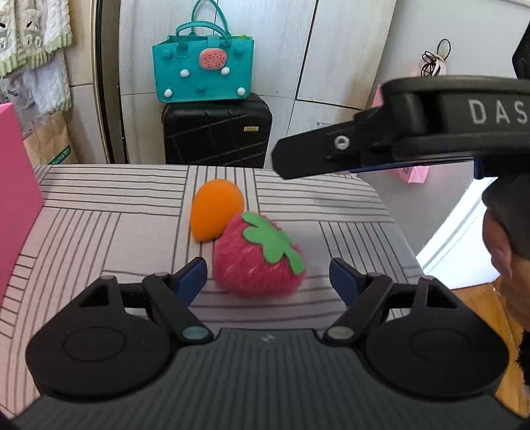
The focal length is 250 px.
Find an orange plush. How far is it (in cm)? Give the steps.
Location: (215, 212)
Edge pixels: (191, 233), (235, 184)
Size in pixels = sqrt((235 - 191)^2 + (233 - 184)^2) = 66 px
True size: about 5.0 cm
Distance from the camera = focal length * true size / size in pixels = 250 * 5.0 / 66 = 18.9 cm
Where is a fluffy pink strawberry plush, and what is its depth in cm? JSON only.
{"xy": [252, 261], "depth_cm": 14.3}
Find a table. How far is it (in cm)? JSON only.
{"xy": [99, 232], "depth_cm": 17.1}
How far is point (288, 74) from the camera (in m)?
0.854
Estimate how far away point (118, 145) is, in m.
1.052
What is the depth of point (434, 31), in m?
0.541
